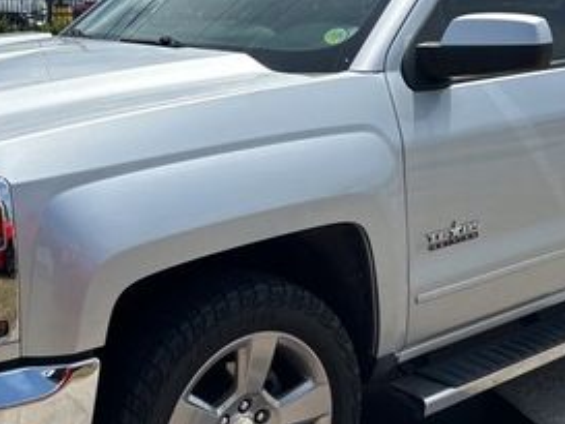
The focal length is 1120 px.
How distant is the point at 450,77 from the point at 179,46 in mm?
941

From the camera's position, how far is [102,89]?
2.99 meters

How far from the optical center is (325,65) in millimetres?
3249

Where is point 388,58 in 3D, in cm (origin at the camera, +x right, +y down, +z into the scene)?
(31, -45, 328)

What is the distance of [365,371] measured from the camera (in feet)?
11.2

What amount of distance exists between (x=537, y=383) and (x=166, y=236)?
2472 millimetres

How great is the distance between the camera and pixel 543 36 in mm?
3219

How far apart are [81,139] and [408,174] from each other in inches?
40.8

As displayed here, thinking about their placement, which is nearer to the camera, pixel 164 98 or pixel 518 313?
pixel 164 98

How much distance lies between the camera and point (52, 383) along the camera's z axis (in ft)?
8.36

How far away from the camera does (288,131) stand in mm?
2984

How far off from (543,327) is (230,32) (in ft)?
5.17

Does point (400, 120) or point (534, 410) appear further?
point (534, 410)

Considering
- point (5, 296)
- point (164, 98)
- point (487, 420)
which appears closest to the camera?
point (5, 296)

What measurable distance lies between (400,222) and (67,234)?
109 cm

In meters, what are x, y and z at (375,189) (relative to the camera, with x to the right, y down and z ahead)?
(0.26, -0.06, 3.12)

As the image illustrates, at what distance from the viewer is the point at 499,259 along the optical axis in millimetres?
3613

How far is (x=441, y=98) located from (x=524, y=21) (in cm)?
34

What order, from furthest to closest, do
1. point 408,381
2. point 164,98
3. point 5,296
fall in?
point 408,381
point 164,98
point 5,296

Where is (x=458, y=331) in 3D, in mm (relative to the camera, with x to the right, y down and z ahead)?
(574, 390, 3648)

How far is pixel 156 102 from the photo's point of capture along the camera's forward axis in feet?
9.46

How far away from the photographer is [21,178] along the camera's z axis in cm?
248
